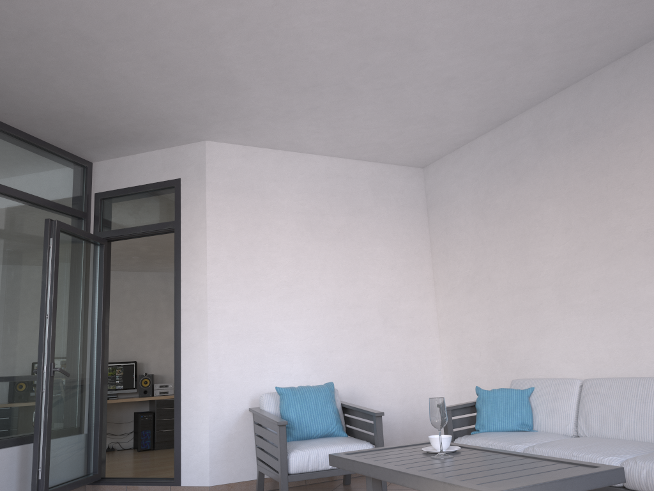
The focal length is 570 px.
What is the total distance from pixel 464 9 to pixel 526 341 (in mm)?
2606

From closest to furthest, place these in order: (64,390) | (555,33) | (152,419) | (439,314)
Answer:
(555,33), (64,390), (439,314), (152,419)

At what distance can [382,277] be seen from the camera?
17.7ft

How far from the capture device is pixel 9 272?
4.27 meters

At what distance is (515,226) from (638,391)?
1.68m

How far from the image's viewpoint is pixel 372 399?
5073 mm

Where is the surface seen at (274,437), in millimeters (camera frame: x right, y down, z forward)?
(-357, 1318, 3888)

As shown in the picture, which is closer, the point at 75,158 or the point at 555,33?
the point at 555,33

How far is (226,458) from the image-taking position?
4404mm

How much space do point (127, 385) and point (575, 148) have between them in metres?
7.08

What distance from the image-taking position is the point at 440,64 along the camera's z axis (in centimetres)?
385

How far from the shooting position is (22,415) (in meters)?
4.22

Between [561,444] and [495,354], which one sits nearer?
[561,444]

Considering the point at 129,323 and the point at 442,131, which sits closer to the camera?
the point at 442,131

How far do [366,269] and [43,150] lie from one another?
2.99 metres

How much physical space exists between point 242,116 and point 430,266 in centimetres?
243

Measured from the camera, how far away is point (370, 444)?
406 centimetres

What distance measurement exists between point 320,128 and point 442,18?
1.66 meters

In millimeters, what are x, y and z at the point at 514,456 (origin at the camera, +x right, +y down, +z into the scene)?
(899, 1010, 2717)

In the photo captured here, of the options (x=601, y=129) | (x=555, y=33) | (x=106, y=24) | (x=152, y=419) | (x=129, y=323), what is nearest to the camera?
(x=106, y=24)

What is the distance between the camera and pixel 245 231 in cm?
488

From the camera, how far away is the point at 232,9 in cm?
315

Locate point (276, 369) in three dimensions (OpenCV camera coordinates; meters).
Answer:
(-0.42, 1.04, 4.74)
